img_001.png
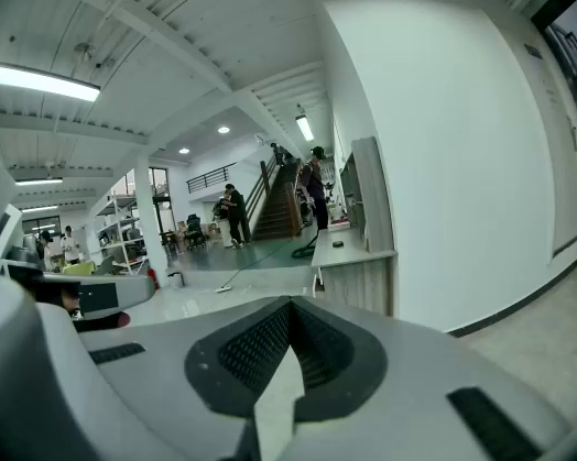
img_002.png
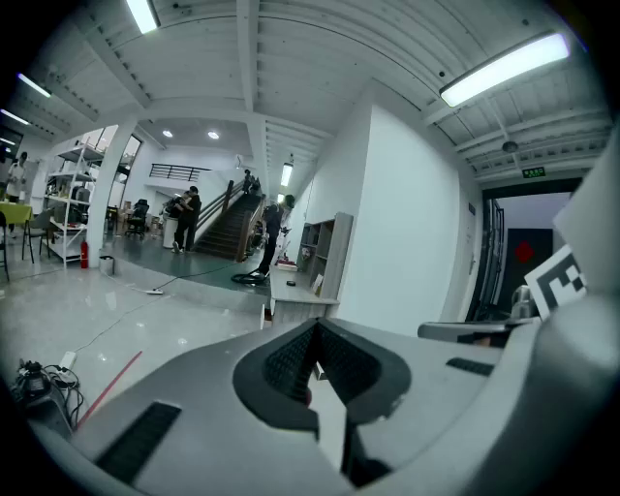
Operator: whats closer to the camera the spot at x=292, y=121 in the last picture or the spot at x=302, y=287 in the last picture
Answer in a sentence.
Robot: Comparing the spot at x=292, y=121 in the last picture with the spot at x=302, y=287 in the last picture, the nearer to the camera is the spot at x=302, y=287 in the last picture.
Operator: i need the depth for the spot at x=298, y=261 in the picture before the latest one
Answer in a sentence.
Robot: The spot at x=298, y=261 in the picture before the latest one has a depth from the camera of 224cm.
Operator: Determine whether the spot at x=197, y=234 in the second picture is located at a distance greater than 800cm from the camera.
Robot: no
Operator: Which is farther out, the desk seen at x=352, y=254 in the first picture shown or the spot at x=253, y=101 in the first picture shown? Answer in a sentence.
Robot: Of the desk seen at x=352, y=254 in the first picture shown and the spot at x=253, y=101 in the first picture shown, the one sitting further away is the spot at x=253, y=101 in the first picture shown.
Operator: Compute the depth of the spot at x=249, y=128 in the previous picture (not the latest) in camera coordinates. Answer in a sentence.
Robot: The distance between the lens and the spot at x=249, y=128 in the previous picture (not the latest) is 396cm.
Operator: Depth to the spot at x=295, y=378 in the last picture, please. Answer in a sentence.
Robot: Seen from the camera, the spot at x=295, y=378 in the last picture lies at a depth of 8cm.
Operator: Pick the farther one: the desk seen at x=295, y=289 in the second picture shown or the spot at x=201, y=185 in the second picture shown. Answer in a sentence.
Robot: Looking at the desk seen at x=295, y=289 in the second picture shown and the spot at x=201, y=185 in the second picture shown, the one further back is the spot at x=201, y=185 in the second picture shown.
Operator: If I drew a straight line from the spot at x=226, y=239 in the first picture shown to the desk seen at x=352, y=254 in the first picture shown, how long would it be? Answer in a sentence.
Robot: Measured in 3D, the distance from the spot at x=226, y=239 in the first picture shown to the desk seen at x=352, y=254 in the first picture shown is 373cm.
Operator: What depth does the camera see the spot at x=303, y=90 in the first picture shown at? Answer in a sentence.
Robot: The distance from the camera to the spot at x=303, y=90 in the first picture shown is 215cm.
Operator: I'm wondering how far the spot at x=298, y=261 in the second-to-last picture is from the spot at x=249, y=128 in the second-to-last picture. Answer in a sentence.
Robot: The segment joining the spot at x=249, y=128 in the second-to-last picture and the spot at x=298, y=261 in the second-to-last picture has a length of 381cm.
